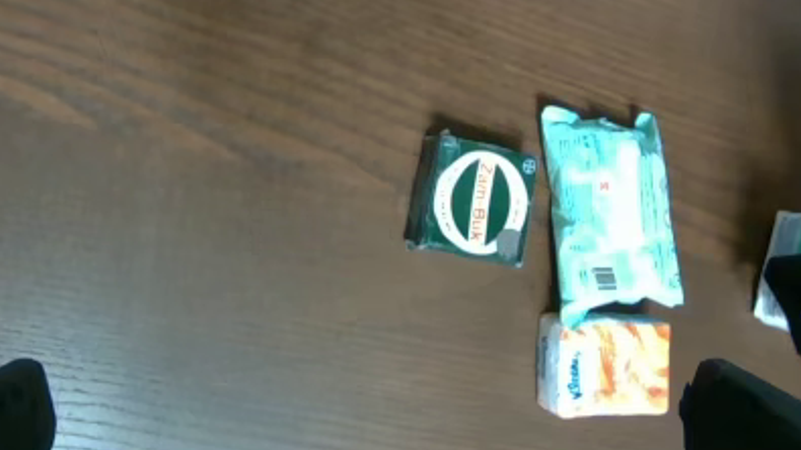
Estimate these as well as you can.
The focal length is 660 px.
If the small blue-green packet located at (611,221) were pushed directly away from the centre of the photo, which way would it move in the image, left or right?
right
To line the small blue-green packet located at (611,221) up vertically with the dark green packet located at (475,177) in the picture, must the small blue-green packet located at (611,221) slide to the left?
yes
